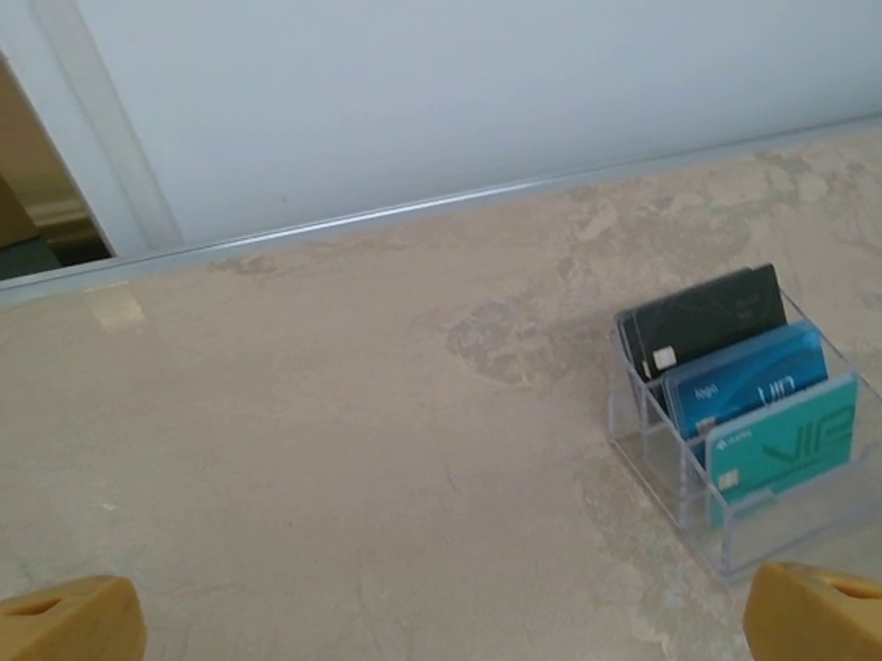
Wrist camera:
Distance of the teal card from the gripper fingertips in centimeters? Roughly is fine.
25 cm
